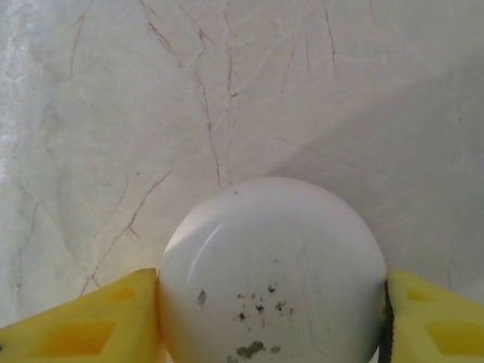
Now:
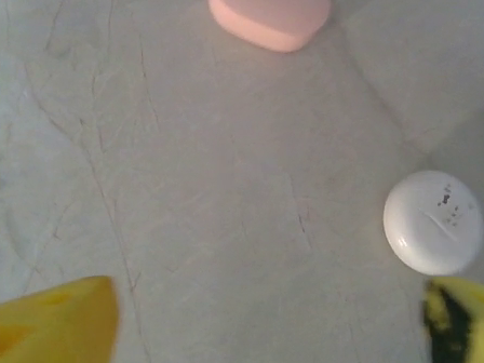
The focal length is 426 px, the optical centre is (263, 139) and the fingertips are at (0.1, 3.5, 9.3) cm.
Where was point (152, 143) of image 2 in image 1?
[318, 96]
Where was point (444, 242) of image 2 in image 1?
out of view
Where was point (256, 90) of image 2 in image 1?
out of view
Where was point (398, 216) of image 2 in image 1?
out of view
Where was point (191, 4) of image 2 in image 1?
out of view
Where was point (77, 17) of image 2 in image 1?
out of view
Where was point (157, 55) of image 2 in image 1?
out of view
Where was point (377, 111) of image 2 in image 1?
out of view
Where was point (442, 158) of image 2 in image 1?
out of view
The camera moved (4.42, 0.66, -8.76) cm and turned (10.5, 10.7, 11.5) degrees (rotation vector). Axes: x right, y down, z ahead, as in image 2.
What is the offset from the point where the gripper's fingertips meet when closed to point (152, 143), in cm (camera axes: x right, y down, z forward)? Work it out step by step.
Same point in image 1: (318, 96)
Lens distortion: small
Without the rotation = (318, 96) rotated by (-10.5, -10.7, -11.5) degrees = (237, 172)
Disparity in x = 237 - 152 = 85 px
Pixels from centre = 237 - 263 = -26 px
Depth = (focal length · move right - pixels from centre · move ahead) / disparity = (426 · 4.42 - (-26) · (-8.76)) / 85 = (1882.92 - 227.76) / 85 = 1655.16 / 85 = 19.5 cm
Right of the camera = (x - centre x) · depth / focal length = (152 - 263) · 19.5 / 426 = -5.1 cm
Down from the camera = (y - centre y) · depth / focal length = (143 - 139) · 19.5 / 426 = 0.2 cm
From the fingertips = (right, down, depth) - fingertips = (-5.1, 0.2, 19.5) - (0.1, 3.5, 9.3) = (-5.2, -3.3, 10.2) cm
Between the fingers? no
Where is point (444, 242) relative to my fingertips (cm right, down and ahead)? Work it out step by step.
Same point in image 1: out of view, so can't triangulate
Depth ≈ 20.0 cm
Right of the camera = (x - centre x) · depth / focal length = (444 - 263) · 20.0 / 426 = 8.5 cm
Down from the camera = (y - centre y) · depth / focal length = (242 - 139) · 20.0 / 426 = 4.8 cm
From the fingertips = (right, down, depth) - fingertips = (8.5, 4.8, 20.0) - (0.1, 3.5, 9.3) = (8.4, 1.3, 10.7) cm
Between the fingers? no
